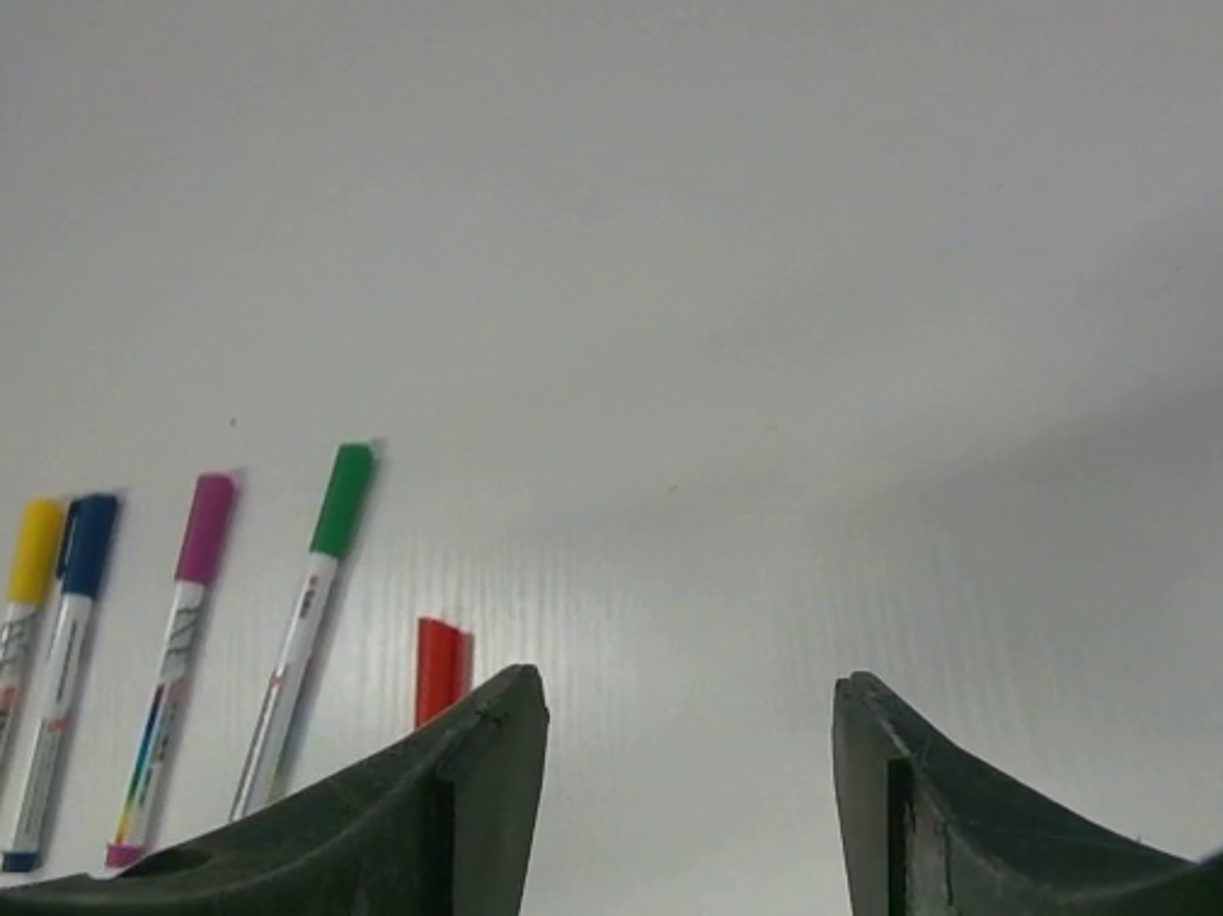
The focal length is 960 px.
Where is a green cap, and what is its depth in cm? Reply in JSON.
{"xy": [354, 459], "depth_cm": 33.9}
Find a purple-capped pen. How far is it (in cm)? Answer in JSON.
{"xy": [214, 485], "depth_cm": 35.1}
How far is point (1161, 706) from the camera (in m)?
0.26
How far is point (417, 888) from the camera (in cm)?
8.8
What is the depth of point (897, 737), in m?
0.11
